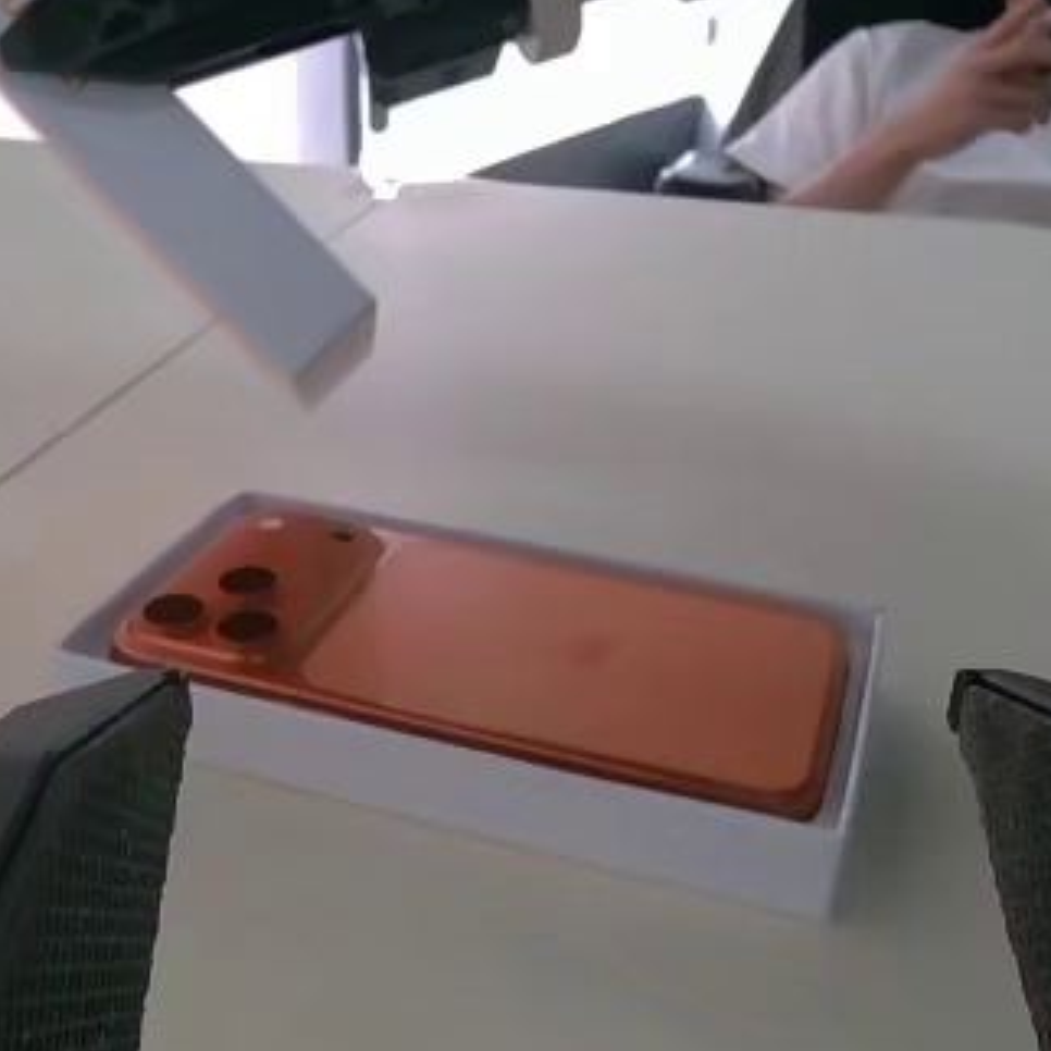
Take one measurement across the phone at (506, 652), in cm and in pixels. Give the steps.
Real span ≈ 16.0 cm
Endpoints: (162, 583), (840, 720)
Span in pixels = √((840 - 162)² + (720 - 583)²) = 692 px
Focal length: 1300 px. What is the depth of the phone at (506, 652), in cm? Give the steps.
Distance = focal length · real span / span in pixels = 1300 · 16.0 / 692 = 30.1 cm
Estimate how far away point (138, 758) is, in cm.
9.0
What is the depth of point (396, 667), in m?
0.286
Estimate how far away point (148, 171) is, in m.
0.268
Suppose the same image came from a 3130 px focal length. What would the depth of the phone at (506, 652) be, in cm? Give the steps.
Distance = focal length · real span / span in pixels = 3130 · 16.0 / 692 = 72.4 cm
